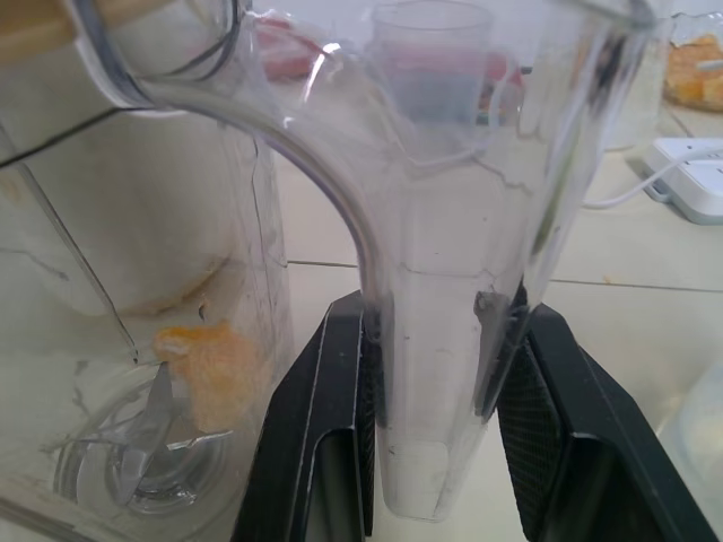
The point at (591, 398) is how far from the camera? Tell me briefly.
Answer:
From where the picture was taken, the point at (591, 398) is about 6.2 cm away.
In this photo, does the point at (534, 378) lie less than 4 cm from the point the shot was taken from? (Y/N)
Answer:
N
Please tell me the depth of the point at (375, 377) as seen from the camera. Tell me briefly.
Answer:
Along the camera's viewing axis, the point at (375, 377) is 7.5 cm out.
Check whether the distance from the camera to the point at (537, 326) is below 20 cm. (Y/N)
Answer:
Y
